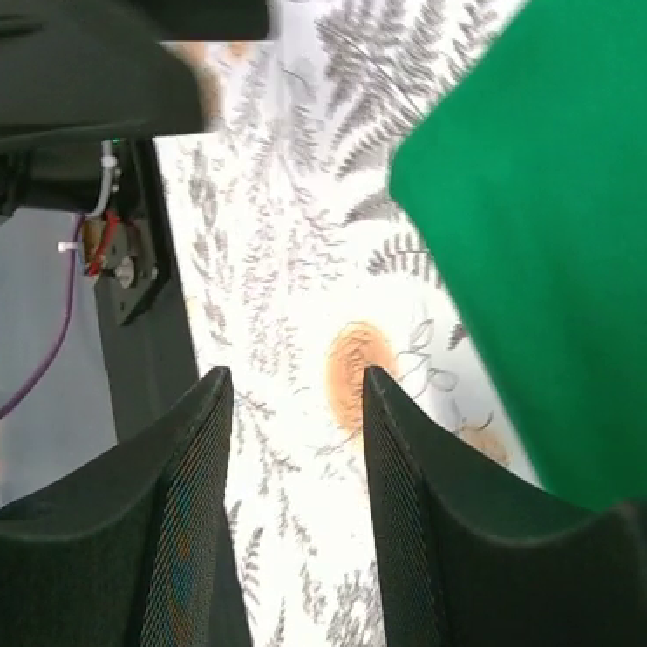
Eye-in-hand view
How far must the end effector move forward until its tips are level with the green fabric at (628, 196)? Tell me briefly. The approach-axis offset between the TCP and the green fabric at (628, 196) is 2.9 centimeters.
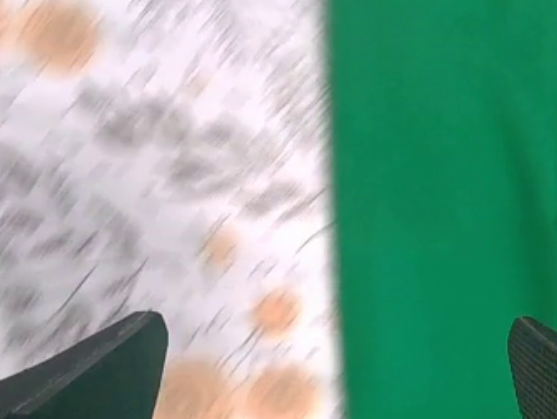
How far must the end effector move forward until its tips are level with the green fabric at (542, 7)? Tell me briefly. The approach-axis offset between the TCP and the green fabric at (542, 7) is 19.2 centimeters.
